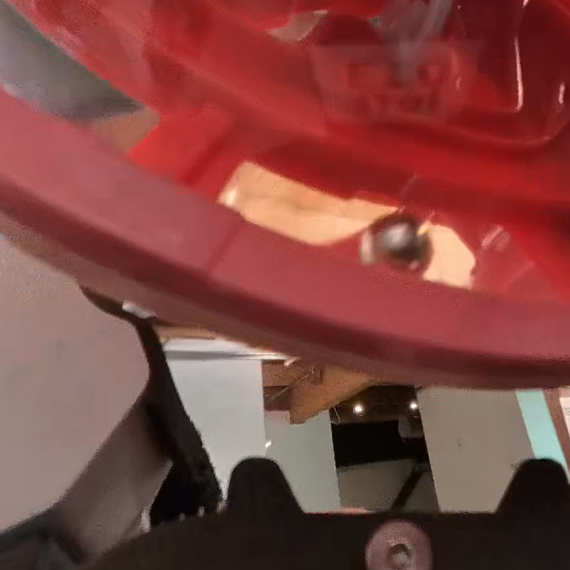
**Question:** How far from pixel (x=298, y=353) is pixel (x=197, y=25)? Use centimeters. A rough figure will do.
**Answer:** About 4 cm.

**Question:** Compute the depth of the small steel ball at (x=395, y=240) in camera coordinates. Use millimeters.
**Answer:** About 62 mm.

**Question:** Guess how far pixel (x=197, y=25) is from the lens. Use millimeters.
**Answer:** About 61 mm.

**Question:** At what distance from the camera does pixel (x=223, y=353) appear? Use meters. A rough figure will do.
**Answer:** About 5.45 m.

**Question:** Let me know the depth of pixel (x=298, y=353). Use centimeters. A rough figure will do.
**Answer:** About 7 cm.

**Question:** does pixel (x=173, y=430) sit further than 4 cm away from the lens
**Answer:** Yep.

